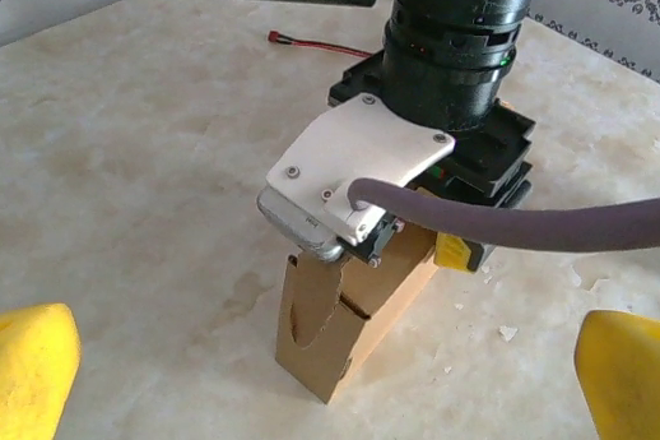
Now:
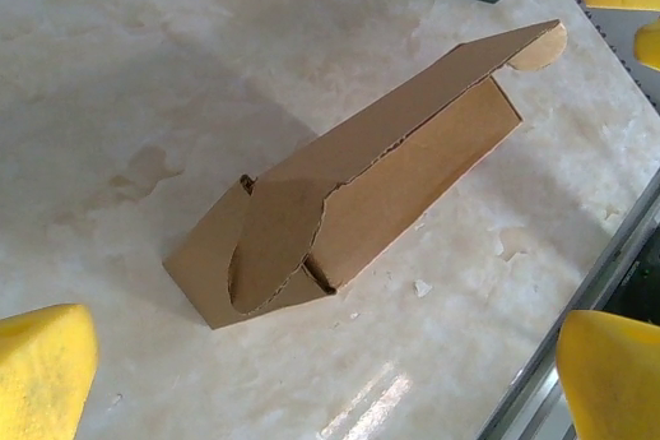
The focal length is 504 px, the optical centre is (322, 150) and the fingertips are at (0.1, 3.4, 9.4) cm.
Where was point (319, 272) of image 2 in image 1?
[354, 305]
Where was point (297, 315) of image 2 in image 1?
[394, 378]
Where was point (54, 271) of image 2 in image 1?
[197, 380]
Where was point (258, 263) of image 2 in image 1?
[307, 311]
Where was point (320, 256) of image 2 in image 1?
[351, 293]
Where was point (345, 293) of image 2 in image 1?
[434, 352]
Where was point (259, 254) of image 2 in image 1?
[307, 305]
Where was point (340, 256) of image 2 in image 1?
[368, 289]
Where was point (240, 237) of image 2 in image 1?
[293, 297]
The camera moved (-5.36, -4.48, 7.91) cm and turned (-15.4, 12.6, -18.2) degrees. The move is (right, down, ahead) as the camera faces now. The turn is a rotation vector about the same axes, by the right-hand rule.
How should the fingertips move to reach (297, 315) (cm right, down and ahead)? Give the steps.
In image 1: (394, 378)
Lens distortion: small
With the camera's turn undone = (394, 378) rotated by (15.4, -12.6, 18.2) degrees = (234, 225)
Parallax in y = 225 - 315 = -90 px
Pixels from centre = 225 - 150 = 75 px
Depth = (focal length * move down - pixels from centre * move ahead) / parallax = (504 * (-4.48) - 75 * 7.91) / (-90) = (-2257.92 - 593.25) / (-90) = -2851.17 / (-90) = 31.7 cm
Right of the camera = (x - centre x) * depth / focal length = (297 - 322) * 31.7 / 504 = -1.6 cm
Down from the camera = (y - centre y) * depth / focal length = (315 - 150) * 31.7 / 504 = 10.4 cm
From the fingertips = (right, down, depth) - fingertips = (-1.6, 10.4, 31.7) - (0.1, 3.4, 9.4) = (-1.7, 7.0, 22.3) cm
Between the fingers? no
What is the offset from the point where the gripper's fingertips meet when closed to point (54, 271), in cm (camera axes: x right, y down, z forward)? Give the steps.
In image 1: (197, 380)
Lens distortion: small
With the camera's turn undone = (197, 380) rotated by (15.4, -12.6, 18.2) degrees = (38, 179)
Parallax in y = 179 - 271 = -92 px
Pixels from centre = 179 - 150 = 29 px
Depth = (focal length * move down - pixels from centre * move ahead) / parallax = (504 * (-4.48) - 29 * 7.91) / (-92) = (-2257.92 - 229.39) / (-92) = -2487.31 / (-92) = 27.0 cm
Right of the camera: about -14.5 cm
Down from the camera: about 6.5 cm
From the fingertips = (right, down, depth) - fingertips = (-14.5, 6.5, 27.0) - (0.1, 3.4, 9.4) = (-14.6, 3.1, 17.6) cm
Between the fingers? no
